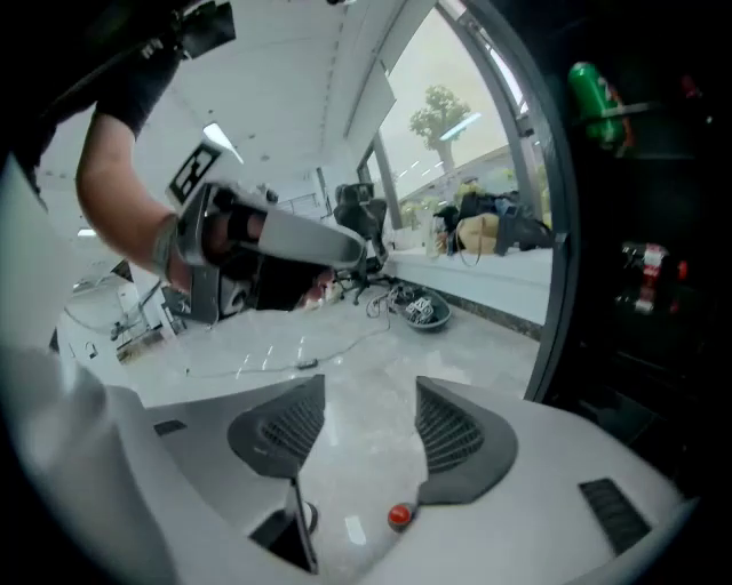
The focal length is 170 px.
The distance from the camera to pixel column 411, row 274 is 1.710 m.
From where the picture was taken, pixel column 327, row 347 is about 1.135 m away.
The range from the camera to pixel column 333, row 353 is 1.050 m.
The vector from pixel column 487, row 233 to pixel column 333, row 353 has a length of 1.119 m.
